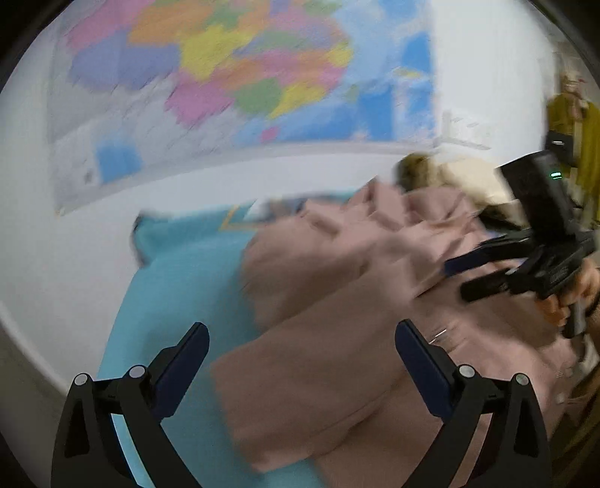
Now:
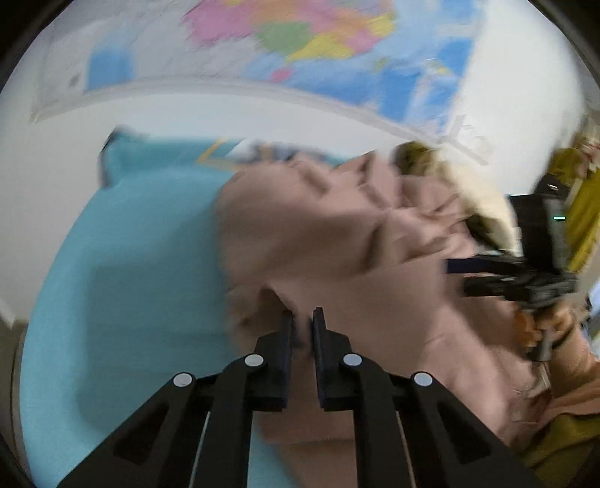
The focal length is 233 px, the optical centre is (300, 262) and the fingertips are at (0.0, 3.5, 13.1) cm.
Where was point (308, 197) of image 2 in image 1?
[322, 242]
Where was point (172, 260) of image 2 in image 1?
[213, 321]
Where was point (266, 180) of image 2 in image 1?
[282, 236]
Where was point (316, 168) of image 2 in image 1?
[323, 213]
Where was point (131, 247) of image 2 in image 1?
[176, 315]
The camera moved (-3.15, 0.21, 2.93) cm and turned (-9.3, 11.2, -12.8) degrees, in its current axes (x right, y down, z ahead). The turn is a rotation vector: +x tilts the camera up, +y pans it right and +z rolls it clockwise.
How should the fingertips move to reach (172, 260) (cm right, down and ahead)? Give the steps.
Match in image 1: (213, 321)
Lens distortion: too large to triangulate
Depth ≈ 20.9 cm
Right of the camera ≈ -12.8 cm
Down from the camera ≈ -0.2 cm
Offset = (right, down, depth) − fingertips = (-12.8, -0.2, 20.9) − (0.0, 3.5, 13.1) = (-12.8, -3.7, 7.8) cm
Would the fingertips close on that exact spot? no
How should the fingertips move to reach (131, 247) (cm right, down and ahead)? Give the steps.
Match in image 1: (176, 315)
Lens distortion: too large to triangulate
Depth ≈ 20.3 cm
Right of the camera ≈ -18.2 cm
Down from the camera ≈ -1.6 cm
Offset = (right, down, depth) − fingertips = (-18.2, -1.6, 20.3) − (0.0, 3.5, 13.1) = (-18.2, -5.1, 7.2) cm
Would the fingertips close on that exact spot? no
